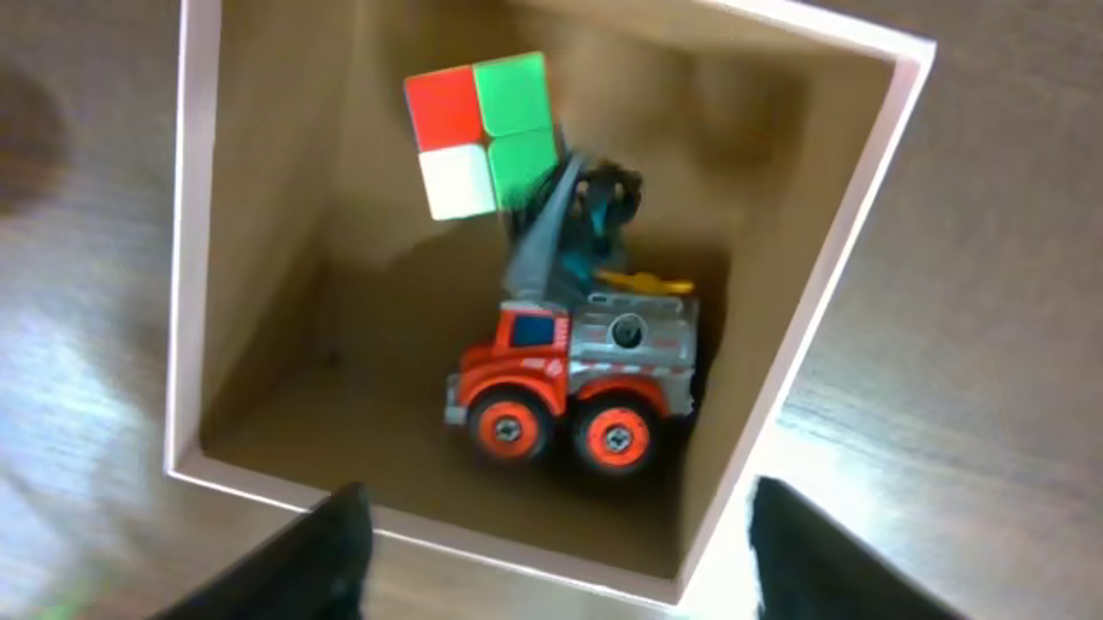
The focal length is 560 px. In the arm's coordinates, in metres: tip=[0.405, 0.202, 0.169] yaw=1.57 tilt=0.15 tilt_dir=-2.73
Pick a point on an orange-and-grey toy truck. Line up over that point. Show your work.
Orange-and-grey toy truck: at (583, 367)
Spot straight below the gripper: (568, 298)
Error right in the image ≈ 0.007 m
Error up in the image ≈ -0.026 m
Image right, in the arm's axes = (cos(yaw), sin(yaw)) = (cos(1.57), sin(1.57)) = (0.001, 1.000)
Image up, in the arm's axes = (-sin(yaw), cos(yaw)) = (-1.000, 0.001)
Move = error right × image right + error up × image up = 0.007 × (0.001, 1.000) + (-0.026) × (-1.000, 0.001) = (0.026, 0.007) m
New position = tip + move = (0.405, 0.202) + (0.026, 0.007) = (0.431, 0.209) m
Distance to move = √(0.026² + 0.007²) = 0.027 m
Lined up already (within 0.02 m)? 0.027 ≥ 0.02, so no
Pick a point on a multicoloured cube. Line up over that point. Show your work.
Multicoloured cube: at (479, 104)
Spot straight below the gripper: (568, 298)
Error right in the image ≈ -0.032 m
Error up in the image ≈ 0.073 m
Image right, in the arm's axes = (cos(yaw), sin(yaw)) = (cos(1.57), sin(1.57)) = (0.001, 1.000)
Image up, in the arm's axes = (-sin(yaw), cos(yaw)) = (-1.000, 0.001)
Move = error right × image right + error up × image up = -0.032 × (0.001, 1.000) + 0.073 × (-1.000, 0.001) = (-0.073, -0.032) m
New position = tip + move = (0.405, 0.202) + (-0.073, -0.032) = (0.332, 0.170) m
Distance to move = √((-0.073)² + (-0.032)²) = 0.080 m
Lined up already (within 0.02 m)? 0.080 ≥ 0.02, so no
